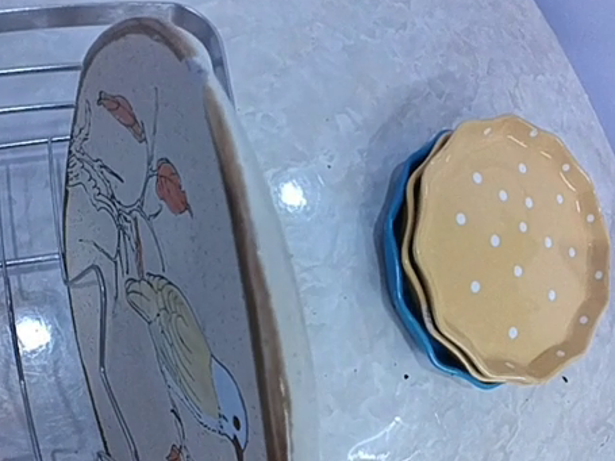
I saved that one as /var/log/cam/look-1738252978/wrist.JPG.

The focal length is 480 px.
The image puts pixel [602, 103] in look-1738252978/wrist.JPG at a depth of 0.555 m.
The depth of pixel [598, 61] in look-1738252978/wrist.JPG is 0.540 m.
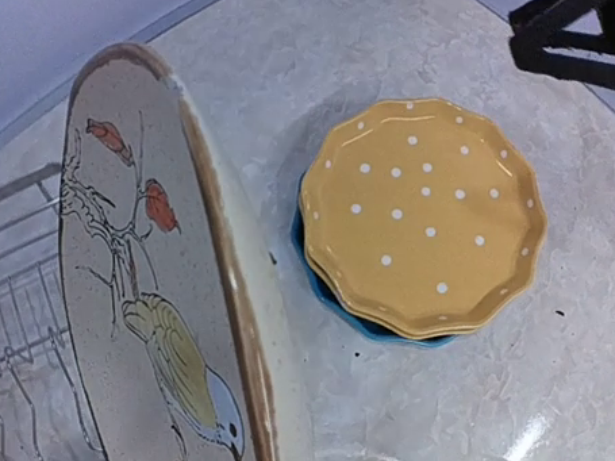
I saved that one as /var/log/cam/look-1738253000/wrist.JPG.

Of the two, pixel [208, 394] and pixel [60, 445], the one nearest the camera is pixel [208, 394].
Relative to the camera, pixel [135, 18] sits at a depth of 0.481 m.
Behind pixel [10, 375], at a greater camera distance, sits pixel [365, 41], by 0.172 m.
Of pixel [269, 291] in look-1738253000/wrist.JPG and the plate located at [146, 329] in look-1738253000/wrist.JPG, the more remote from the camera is the plate located at [146, 329] in look-1738253000/wrist.JPG.
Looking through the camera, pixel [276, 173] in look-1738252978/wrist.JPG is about 0.303 m away.
